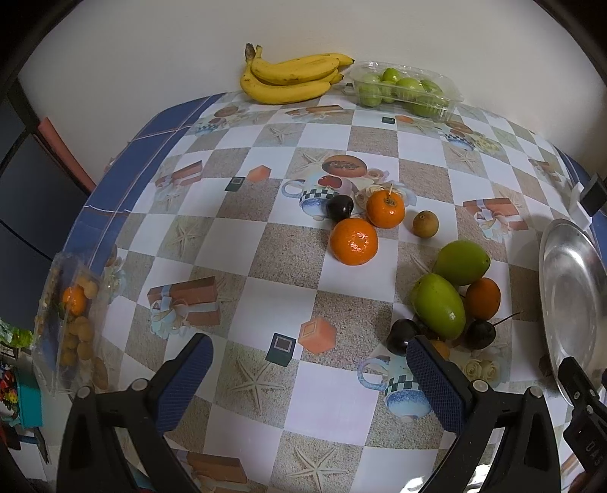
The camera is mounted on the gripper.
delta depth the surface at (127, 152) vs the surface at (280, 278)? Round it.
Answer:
19 centimeters
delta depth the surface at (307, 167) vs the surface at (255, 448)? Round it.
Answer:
12 centimeters
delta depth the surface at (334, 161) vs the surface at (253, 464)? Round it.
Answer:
12 centimeters
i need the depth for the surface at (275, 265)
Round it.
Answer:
22 centimeters
